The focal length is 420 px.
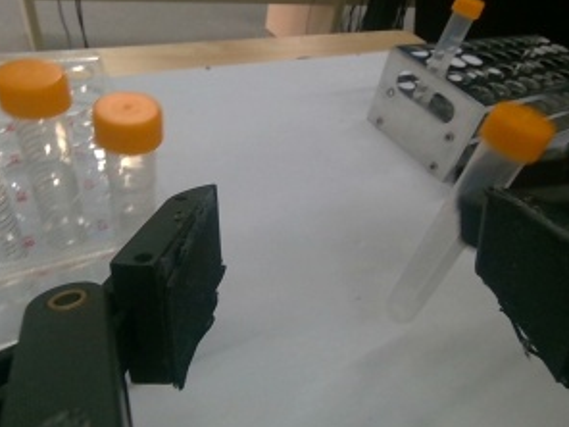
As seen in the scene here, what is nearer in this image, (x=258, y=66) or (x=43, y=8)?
(x=258, y=66)

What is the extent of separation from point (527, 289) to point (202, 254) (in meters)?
0.067

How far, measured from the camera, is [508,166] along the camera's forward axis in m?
0.134

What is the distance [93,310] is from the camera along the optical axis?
0.067 m

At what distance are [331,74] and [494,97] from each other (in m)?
0.195

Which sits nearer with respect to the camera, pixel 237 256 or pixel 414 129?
pixel 237 256

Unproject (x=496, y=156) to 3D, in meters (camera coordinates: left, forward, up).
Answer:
(-0.070, 0.134, 0.019)

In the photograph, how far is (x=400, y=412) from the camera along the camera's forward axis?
200 mm

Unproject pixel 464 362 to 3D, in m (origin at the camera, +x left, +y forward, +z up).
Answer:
(-0.099, 0.225, -0.082)

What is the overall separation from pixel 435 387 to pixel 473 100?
205 mm

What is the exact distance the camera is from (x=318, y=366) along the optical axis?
0.211 metres

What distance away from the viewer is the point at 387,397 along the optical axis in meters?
0.205

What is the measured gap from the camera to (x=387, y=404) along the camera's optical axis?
0.202 metres

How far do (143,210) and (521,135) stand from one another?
0.133 meters

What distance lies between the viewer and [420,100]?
0.346 m

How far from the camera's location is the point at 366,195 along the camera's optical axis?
31.6 cm

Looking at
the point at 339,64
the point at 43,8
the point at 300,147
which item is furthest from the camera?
the point at 43,8

